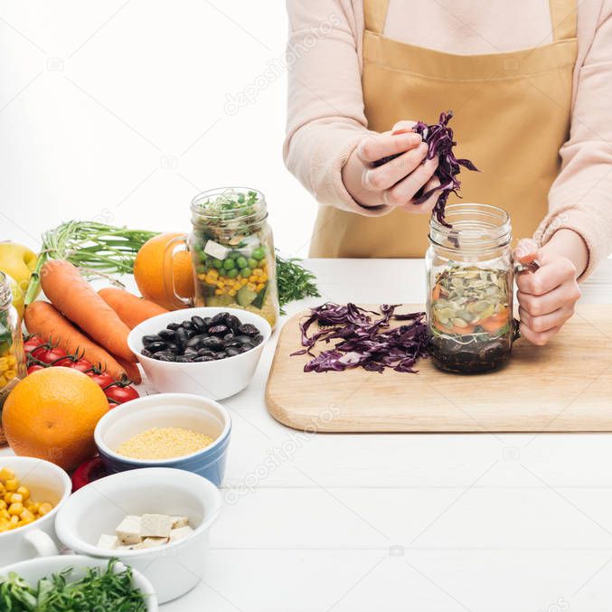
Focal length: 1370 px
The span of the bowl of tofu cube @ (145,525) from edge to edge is 104 mm.
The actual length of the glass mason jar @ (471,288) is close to 143 mm.
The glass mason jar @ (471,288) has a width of 71 mm.
